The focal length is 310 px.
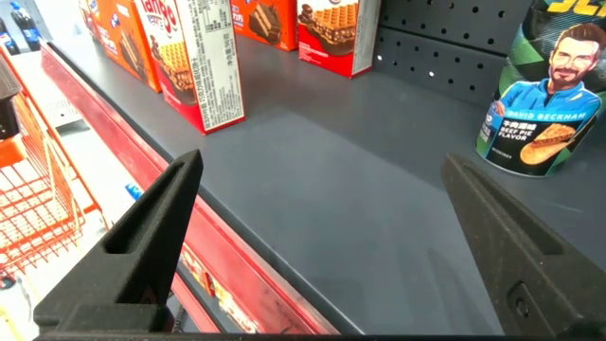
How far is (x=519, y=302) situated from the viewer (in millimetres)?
81

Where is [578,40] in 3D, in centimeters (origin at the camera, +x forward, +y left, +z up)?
(20.4, -18.1, 8.5)

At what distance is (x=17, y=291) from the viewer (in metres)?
0.93

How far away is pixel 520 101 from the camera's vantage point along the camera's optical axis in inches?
9.60

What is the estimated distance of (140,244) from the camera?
78mm

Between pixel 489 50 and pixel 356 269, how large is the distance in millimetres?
284

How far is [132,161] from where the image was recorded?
1.025 ft

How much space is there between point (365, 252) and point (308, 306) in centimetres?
5.5

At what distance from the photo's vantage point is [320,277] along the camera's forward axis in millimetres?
193

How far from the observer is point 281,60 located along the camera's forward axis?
0.45 meters

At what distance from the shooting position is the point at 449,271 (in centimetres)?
19.9

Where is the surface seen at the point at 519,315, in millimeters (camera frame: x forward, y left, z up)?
(81, -57, -38)

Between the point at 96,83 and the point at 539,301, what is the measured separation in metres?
0.47

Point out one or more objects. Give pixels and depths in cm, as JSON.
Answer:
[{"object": "grey metal shelf", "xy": [379, 248], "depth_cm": 21.0}]

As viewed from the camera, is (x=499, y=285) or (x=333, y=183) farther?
(x=333, y=183)

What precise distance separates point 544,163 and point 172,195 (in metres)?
0.29

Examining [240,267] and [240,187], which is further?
[240,187]

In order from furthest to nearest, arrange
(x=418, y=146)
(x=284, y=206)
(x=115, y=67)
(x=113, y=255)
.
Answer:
1. (x=115, y=67)
2. (x=418, y=146)
3. (x=284, y=206)
4. (x=113, y=255)
